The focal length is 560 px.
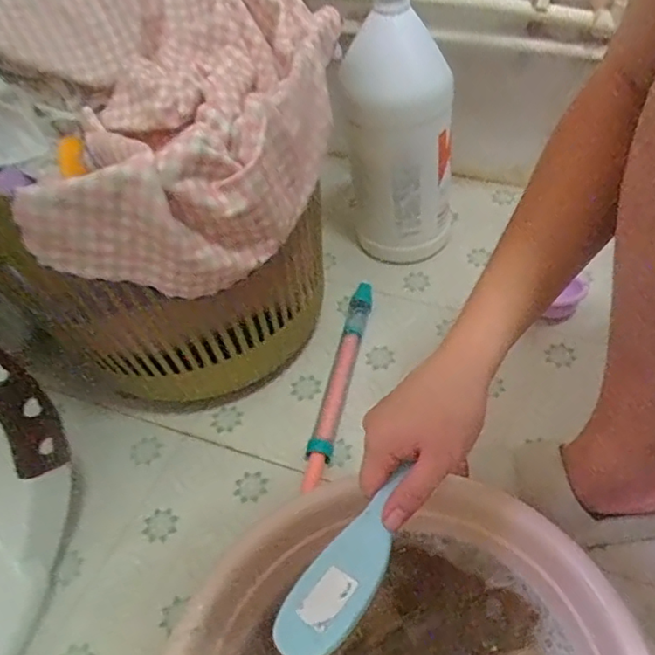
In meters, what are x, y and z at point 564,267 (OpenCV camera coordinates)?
(0.172, -0.043, 0.398)

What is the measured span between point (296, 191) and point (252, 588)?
354 mm

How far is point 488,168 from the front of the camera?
88.1cm

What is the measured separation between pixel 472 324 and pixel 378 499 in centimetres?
14.1

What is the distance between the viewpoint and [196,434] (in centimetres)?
70.7

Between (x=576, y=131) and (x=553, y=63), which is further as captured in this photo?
(x=553, y=63)

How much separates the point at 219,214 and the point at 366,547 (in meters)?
0.286

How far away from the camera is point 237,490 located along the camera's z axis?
64.8 cm

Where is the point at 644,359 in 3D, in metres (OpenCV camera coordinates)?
(0.233, 0.024, 0.393)

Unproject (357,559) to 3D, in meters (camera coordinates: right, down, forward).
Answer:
(0.021, 0.159, 0.374)

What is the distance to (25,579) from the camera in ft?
1.853

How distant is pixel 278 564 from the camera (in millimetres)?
479

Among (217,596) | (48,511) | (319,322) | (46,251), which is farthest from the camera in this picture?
(319,322)

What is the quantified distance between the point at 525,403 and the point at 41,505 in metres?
0.553

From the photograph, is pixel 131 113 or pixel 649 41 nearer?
pixel 649 41

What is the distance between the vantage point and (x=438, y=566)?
1.578 ft

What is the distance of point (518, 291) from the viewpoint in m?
0.390

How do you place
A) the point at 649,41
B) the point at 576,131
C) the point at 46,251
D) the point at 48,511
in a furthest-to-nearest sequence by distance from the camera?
the point at 48,511 → the point at 46,251 → the point at 576,131 → the point at 649,41

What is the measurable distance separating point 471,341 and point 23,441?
42.5 cm

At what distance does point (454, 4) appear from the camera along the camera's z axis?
731 millimetres

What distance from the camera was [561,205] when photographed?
0.388 metres

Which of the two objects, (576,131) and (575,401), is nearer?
(576,131)

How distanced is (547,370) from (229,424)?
16.16 inches
